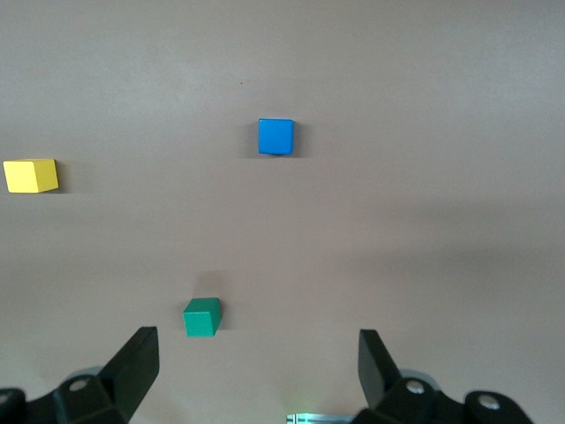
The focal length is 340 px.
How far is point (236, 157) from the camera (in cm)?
55.6
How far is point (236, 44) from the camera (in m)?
0.514
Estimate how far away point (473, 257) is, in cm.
57.4
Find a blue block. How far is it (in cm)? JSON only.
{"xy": [275, 132], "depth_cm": 49.6}
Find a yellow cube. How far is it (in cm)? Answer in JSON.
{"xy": [28, 176], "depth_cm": 53.1}
